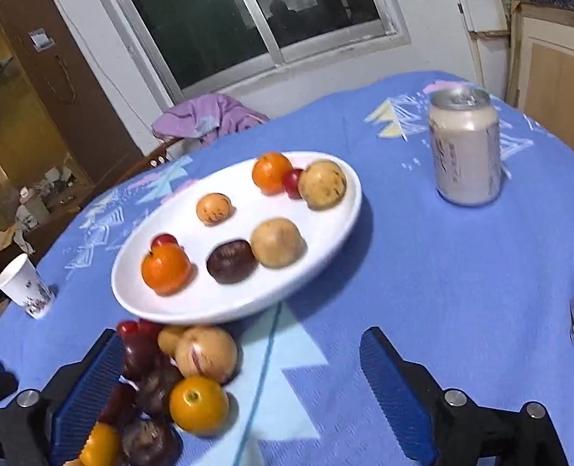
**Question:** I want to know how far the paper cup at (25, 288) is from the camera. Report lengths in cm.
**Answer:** 34.3 centimetres

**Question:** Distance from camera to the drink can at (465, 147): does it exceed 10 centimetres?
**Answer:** Yes

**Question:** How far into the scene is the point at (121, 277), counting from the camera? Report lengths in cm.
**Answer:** 28.2 centimetres

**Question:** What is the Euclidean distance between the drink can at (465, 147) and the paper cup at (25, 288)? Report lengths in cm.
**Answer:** 54.6 centimetres

